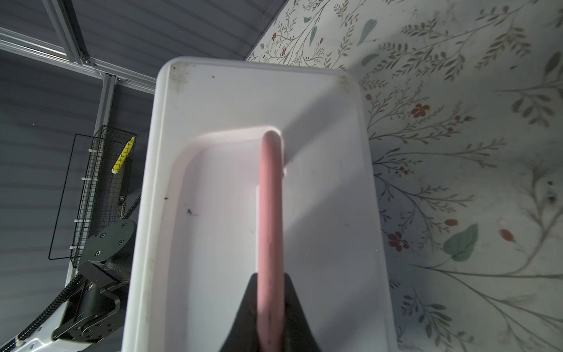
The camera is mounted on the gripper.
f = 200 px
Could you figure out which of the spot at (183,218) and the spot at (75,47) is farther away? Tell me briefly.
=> It would be the spot at (75,47).
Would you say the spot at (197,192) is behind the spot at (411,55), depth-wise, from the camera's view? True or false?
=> False.
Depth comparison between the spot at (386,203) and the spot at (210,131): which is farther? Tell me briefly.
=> That's the spot at (386,203).
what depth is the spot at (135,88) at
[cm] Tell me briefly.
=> The camera is 76.5 cm from the spot at (135,88).
